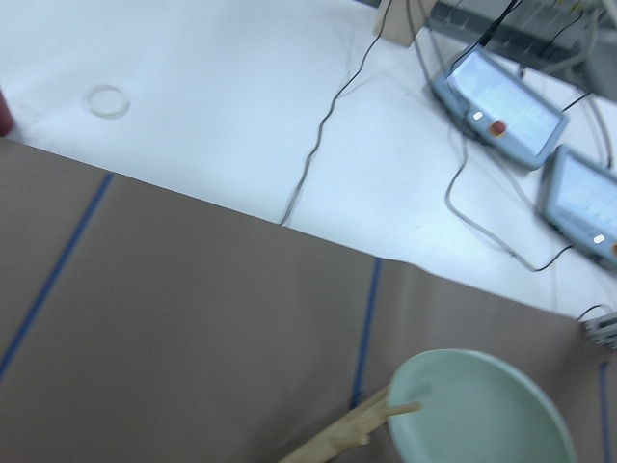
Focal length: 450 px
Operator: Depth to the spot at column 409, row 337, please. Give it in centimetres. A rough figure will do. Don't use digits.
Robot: sixty-two centimetres
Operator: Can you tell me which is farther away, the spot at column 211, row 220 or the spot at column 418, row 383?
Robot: the spot at column 211, row 220
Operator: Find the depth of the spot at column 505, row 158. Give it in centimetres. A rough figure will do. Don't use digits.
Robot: ninety-seven centimetres
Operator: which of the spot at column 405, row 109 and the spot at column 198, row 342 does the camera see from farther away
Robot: the spot at column 405, row 109
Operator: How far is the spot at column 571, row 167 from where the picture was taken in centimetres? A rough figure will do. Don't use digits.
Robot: ninety-eight centimetres
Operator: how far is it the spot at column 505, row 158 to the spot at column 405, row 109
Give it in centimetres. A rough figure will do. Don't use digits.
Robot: twenty-five centimetres
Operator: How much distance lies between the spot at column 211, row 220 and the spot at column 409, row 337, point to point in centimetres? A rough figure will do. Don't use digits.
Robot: thirty-two centimetres
